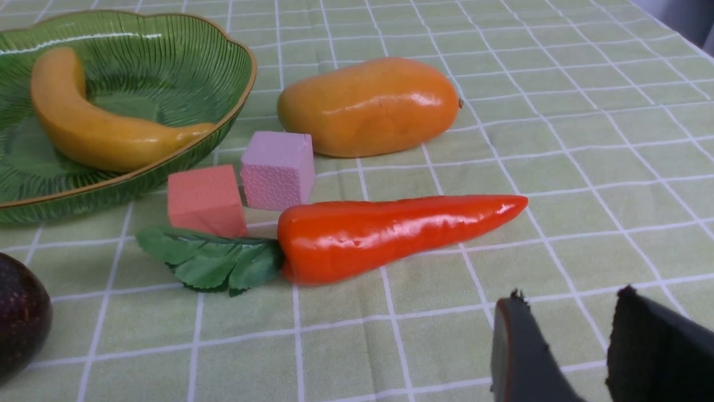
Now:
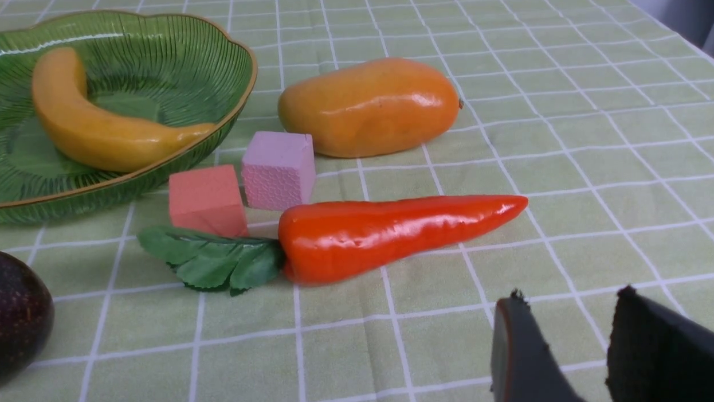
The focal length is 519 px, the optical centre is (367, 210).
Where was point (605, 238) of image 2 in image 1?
[606, 238]
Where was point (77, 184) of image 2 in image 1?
[76, 184]
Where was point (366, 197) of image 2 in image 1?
[365, 197]
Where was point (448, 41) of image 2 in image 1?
[448, 41]
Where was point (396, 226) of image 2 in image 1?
[395, 226]
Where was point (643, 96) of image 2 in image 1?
[643, 95]
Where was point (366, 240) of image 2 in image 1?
[365, 240]
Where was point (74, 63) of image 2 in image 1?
[73, 63]
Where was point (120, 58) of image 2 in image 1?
[119, 57]
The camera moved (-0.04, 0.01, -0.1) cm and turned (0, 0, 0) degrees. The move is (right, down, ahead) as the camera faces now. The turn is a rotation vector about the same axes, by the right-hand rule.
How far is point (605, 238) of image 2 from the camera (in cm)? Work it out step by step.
Same point in image 1: (606, 238)
Lens distortion: small
Without the rotation = (606, 238) rotated by (0, 0, 0) degrees = (606, 238)
Shift in x = 606 - 605 = 1 px, too small to triangulate
Depth ≈ 30.8 cm
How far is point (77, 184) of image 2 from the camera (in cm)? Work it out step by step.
Same point in image 1: (76, 184)
Lens distortion: small
Without the rotation = (76, 184) rotated by (0, 0, 0) degrees = (76, 184)
Shift in x = 76 - 77 = -1 px, too small to triangulate
Depth ≈ 34.0 cm
